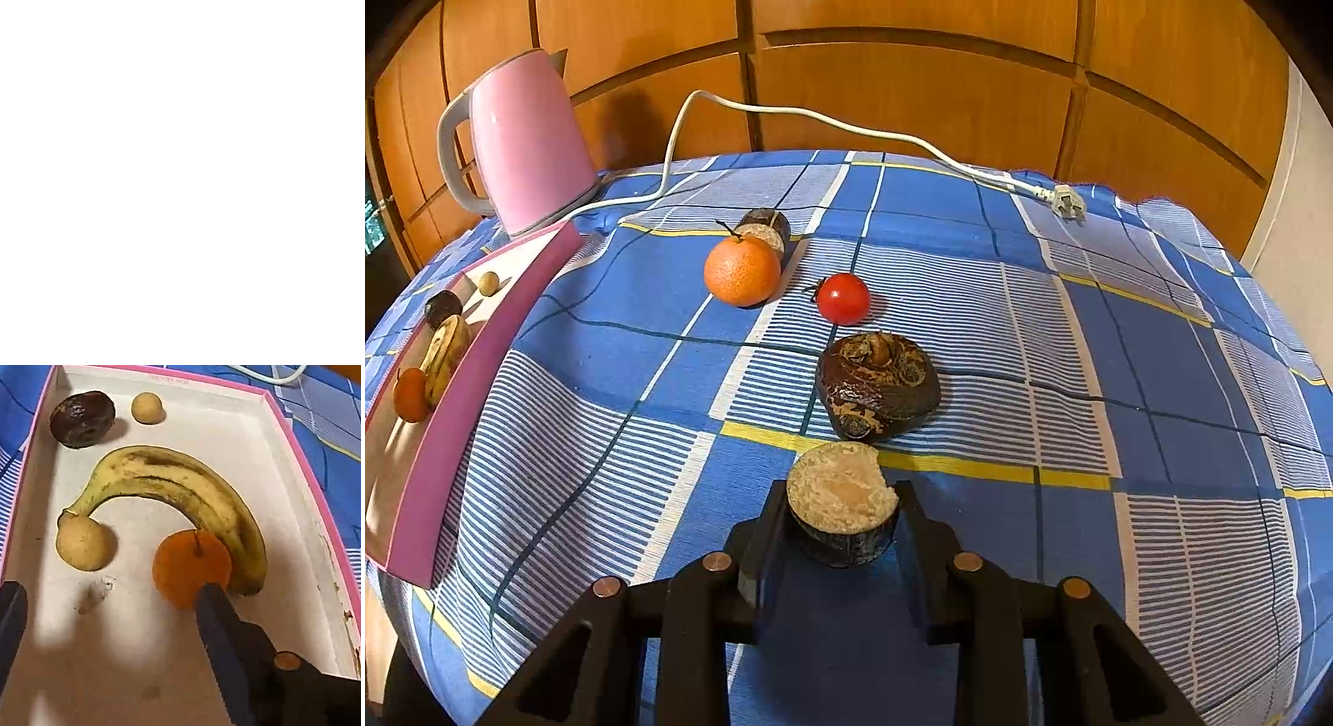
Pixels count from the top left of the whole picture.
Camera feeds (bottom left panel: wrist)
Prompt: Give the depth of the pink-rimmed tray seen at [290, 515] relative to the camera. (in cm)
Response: about 25.5 centimeters

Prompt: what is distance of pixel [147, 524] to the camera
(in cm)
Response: about 21.4 centimeters

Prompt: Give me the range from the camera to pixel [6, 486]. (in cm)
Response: about 19.9 centimeters

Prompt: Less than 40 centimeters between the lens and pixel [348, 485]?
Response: yes

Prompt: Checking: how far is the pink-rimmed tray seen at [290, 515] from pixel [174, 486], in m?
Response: about 0.096 meters

